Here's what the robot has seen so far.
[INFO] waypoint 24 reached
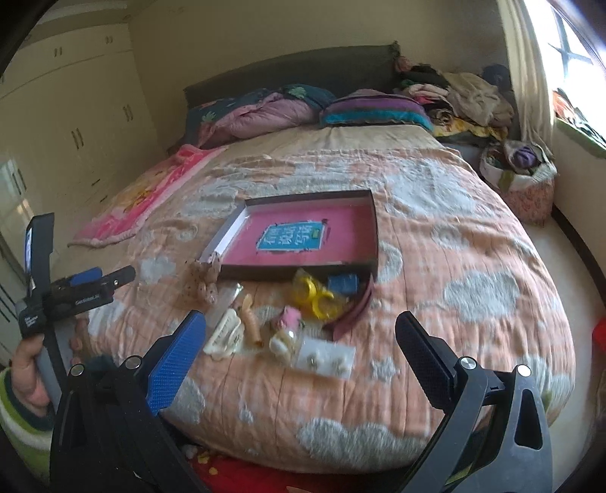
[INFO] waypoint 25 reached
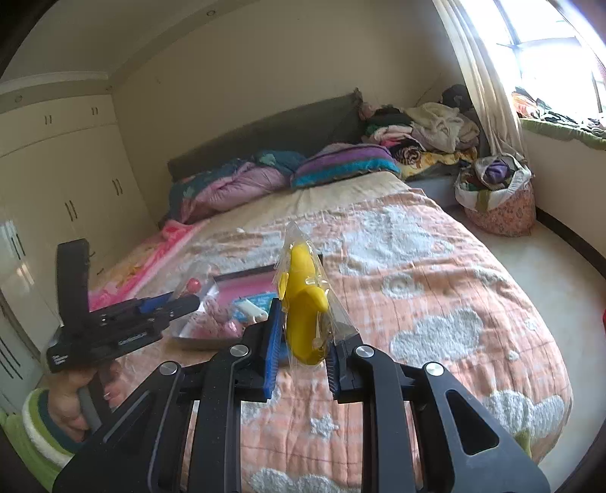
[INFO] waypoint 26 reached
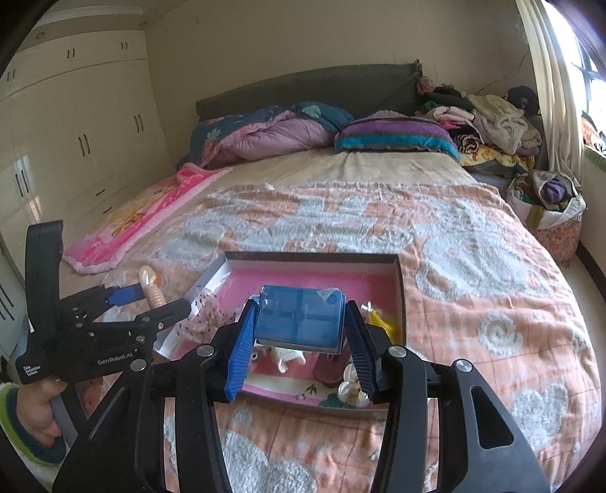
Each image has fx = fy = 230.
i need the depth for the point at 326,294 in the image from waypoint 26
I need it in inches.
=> about 4.3 inches
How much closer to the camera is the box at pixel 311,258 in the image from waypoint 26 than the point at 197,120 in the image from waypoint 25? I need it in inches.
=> 70.0 inches
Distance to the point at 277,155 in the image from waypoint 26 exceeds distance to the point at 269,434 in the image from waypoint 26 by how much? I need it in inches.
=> about 42.4 inches
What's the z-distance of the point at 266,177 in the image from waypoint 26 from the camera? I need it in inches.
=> about 36.9 inches
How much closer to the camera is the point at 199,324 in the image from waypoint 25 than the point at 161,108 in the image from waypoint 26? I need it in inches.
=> 66.7 inches
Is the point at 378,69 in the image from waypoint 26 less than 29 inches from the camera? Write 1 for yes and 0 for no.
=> 0
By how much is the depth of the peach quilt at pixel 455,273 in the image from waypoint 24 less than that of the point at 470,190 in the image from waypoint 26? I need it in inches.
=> 7.9 inches
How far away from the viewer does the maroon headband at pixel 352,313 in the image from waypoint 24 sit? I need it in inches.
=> about 11.0 inches
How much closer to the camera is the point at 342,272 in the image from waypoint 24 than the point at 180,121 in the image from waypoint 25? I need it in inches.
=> 71.7 inches
